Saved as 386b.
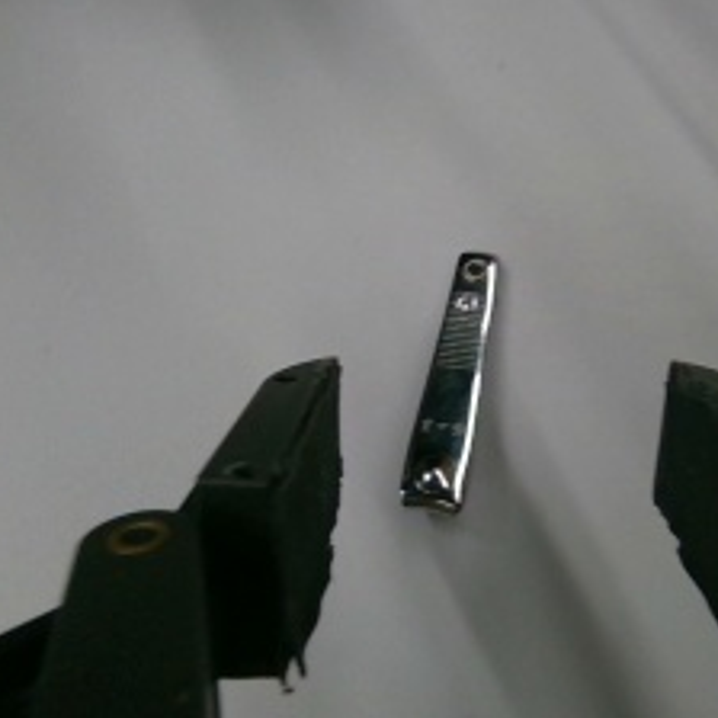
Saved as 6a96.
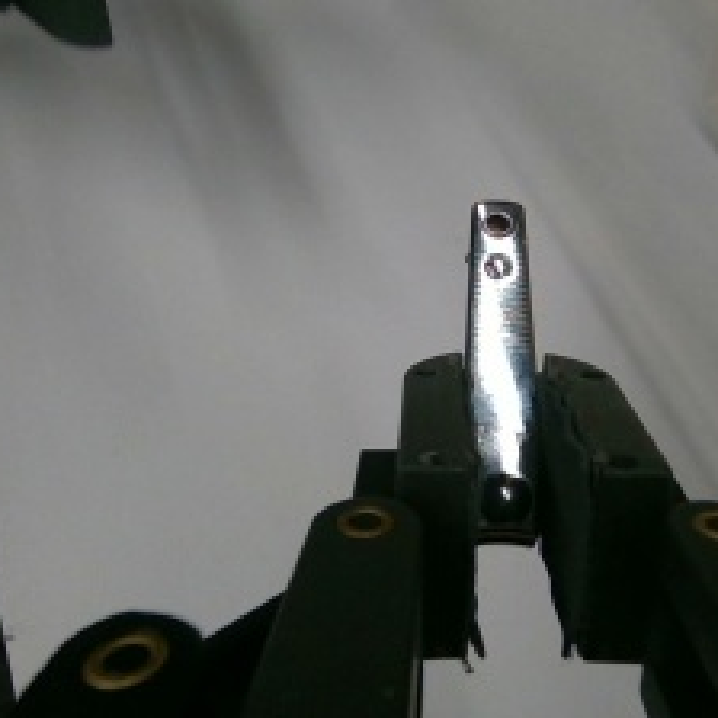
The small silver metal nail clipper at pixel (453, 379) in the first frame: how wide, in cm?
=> 1.0 centimetres.
